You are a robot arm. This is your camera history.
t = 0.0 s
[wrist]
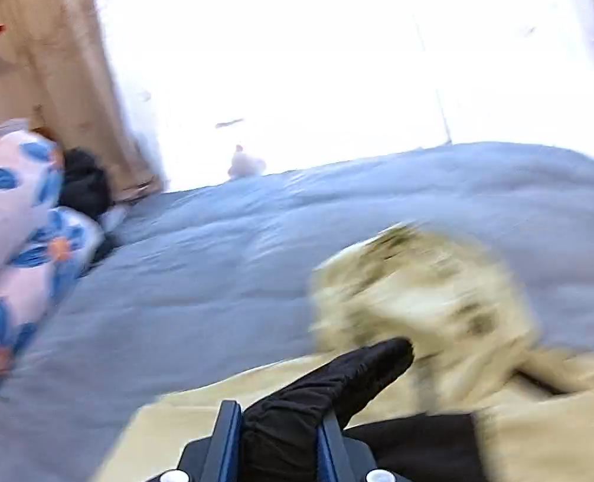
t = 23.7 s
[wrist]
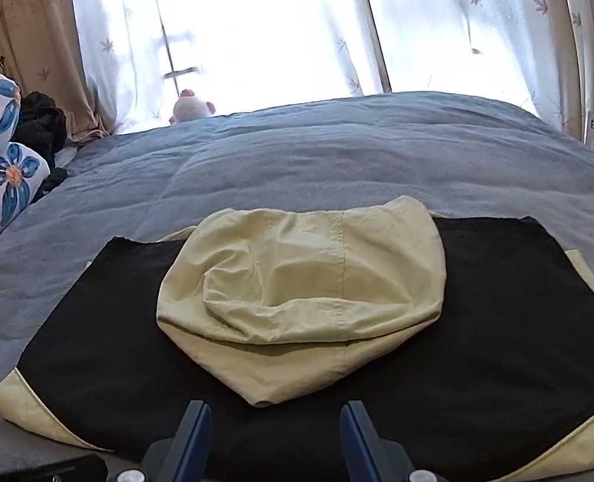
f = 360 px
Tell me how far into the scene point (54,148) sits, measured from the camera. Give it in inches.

That's 42 inches.

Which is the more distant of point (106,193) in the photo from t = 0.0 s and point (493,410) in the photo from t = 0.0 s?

The more distant is point (106,193) in the photo from t = 0.0 s.

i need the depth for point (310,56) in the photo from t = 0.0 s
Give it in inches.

That's 43 inches.

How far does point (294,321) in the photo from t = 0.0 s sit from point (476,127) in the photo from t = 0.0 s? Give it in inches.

37 inches

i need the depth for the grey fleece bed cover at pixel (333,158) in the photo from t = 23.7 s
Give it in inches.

Looks like 25 inches.

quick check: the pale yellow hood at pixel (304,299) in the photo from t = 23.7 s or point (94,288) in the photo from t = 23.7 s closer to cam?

The pale yellow hood at pixel (304,299) in the photo from t = 23.7 s is nearer the lens.

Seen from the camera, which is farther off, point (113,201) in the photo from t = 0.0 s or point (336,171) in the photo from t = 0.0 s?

I think point (113,201) in the photo from t = 0.0 s.

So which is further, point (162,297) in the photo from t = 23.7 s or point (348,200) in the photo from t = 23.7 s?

Point (348,200) in the photo from t = 23.7 s is deeper.

